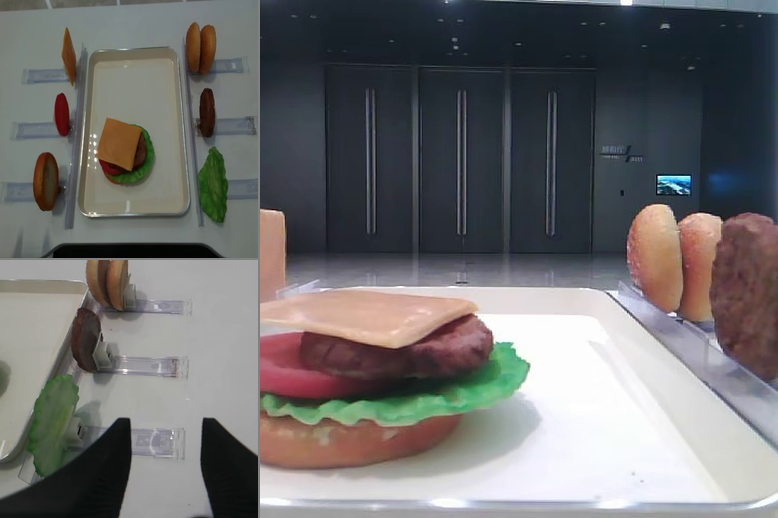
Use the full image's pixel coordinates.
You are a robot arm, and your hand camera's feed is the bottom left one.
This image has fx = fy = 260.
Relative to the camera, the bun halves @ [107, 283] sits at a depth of 432 mm.
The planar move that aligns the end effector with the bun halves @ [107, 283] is 94 mm to the left and 57 mm up.
